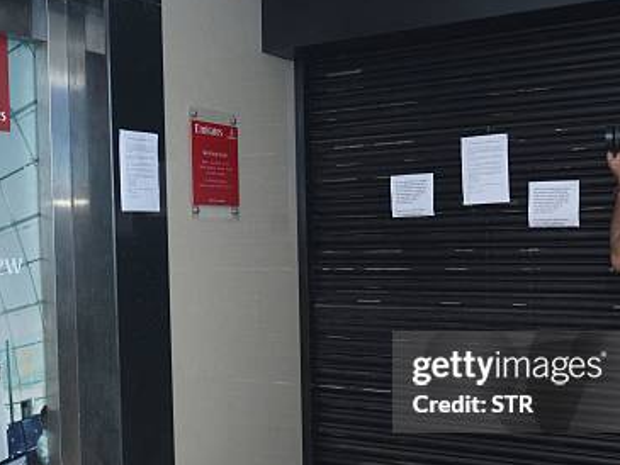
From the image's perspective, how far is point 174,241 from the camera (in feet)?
11.2

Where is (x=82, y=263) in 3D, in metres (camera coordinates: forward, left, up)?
(3.18, 0.85, -0.12)

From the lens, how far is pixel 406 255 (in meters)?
4.02

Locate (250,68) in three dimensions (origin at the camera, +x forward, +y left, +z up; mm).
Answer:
(3917, 271, 744)

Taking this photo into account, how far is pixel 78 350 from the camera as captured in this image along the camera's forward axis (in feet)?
10.4

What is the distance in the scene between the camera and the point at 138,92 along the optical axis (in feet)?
10.6

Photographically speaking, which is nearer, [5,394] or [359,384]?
[5,394]

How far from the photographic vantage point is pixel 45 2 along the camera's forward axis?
3.15 meters

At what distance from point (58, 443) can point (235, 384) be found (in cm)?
87

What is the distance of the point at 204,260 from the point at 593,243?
5.38 feet

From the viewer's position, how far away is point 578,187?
364cm

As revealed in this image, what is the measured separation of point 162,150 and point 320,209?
115cm

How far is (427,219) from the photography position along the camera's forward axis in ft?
13.0

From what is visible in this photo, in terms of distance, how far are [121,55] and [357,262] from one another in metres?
1.58

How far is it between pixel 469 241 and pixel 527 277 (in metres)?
0.30

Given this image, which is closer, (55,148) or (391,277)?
(55,148)

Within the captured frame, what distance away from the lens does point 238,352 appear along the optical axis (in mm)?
3784

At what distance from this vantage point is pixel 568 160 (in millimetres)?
3669

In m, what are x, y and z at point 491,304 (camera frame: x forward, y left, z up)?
(3.84, -0.82, -0.33)

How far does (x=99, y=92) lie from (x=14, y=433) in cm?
126
